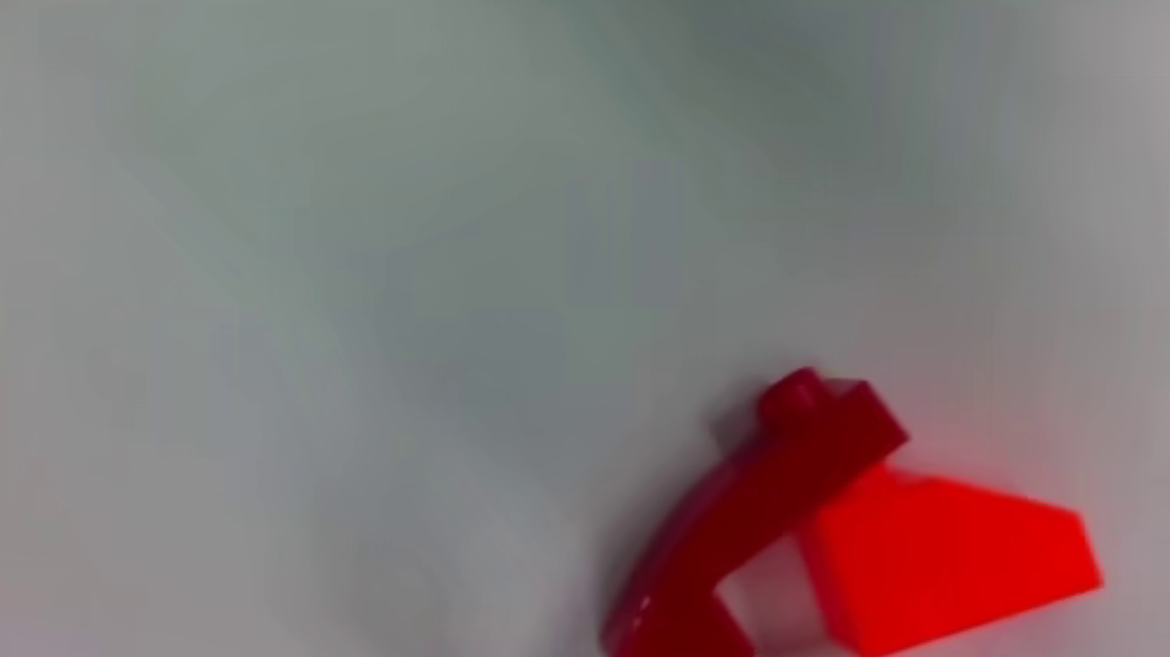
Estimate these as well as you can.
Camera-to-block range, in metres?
0.182 meters

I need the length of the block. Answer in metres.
0.034 meters

